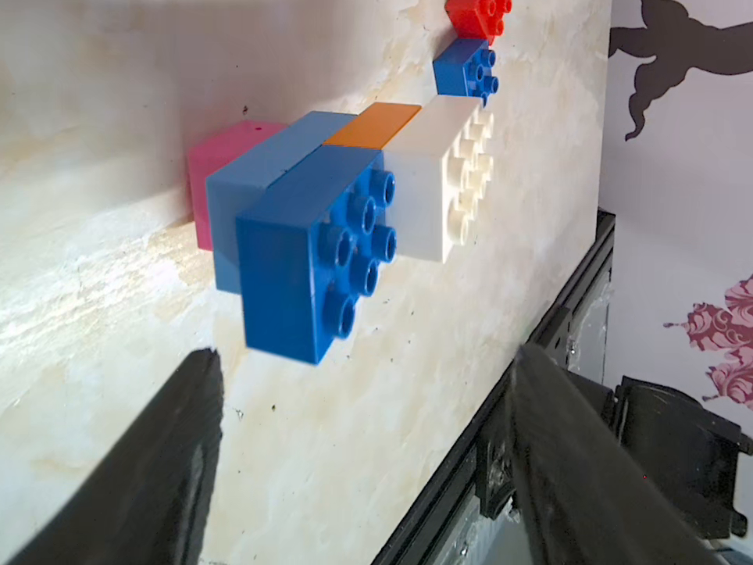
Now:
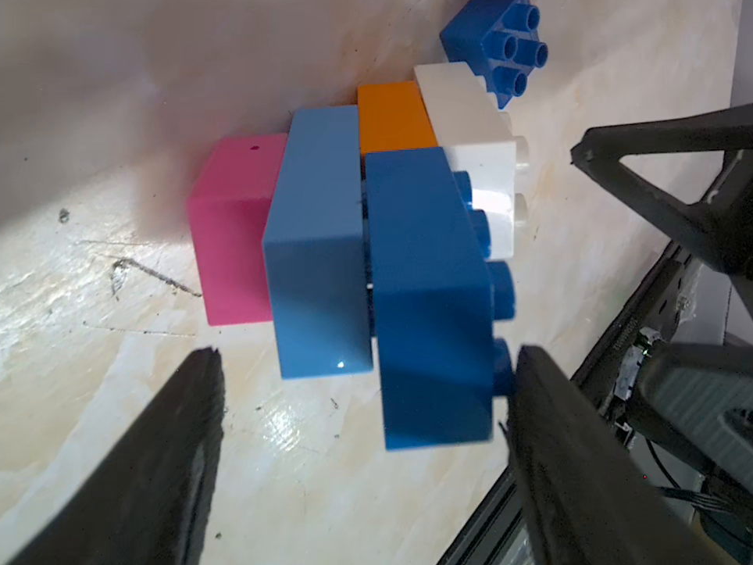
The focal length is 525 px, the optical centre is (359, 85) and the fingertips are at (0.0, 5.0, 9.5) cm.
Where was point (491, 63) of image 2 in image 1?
[467, 84]
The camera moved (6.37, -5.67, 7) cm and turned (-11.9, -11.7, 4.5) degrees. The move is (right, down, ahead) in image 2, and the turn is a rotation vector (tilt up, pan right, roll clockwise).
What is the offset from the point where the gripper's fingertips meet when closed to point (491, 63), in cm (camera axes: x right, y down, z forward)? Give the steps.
In image 1: (467, 84)
Lens distortion: small
Corrected for the turn = (467, 84) rotated by (11.9, 11.7, -4.5) degrees = (585, -45)
Shift in y = -45 - 63 = -108 px
Pixels from centre = -45 - 85 = -130 px
Depth = (focal length × move down - pixels from centre × move ahead) / shift = (525 × (-5.67) - (-130) × 7) / (-108) = (-2976.75 - (-910)) / (-108) = -2066.75 / (-108) = 19.1 cm
Right of the camera = (x - centre x) × depth / focal length = (491 - 359) × 19.1 / 525 = 4.8 cm
Down from the camera = (y - centre y) × depth / focal length = (63 - 85) × 19.1 / 525 = -0.8 cm
From the fingertips = (right, down, depth) - fingertips = (4.8, -0.8, 19.1) - (0.0, 5.0, 9.5) = (4.8, -5.8, 9.6) cm
Is that point where the fingertips would close? no
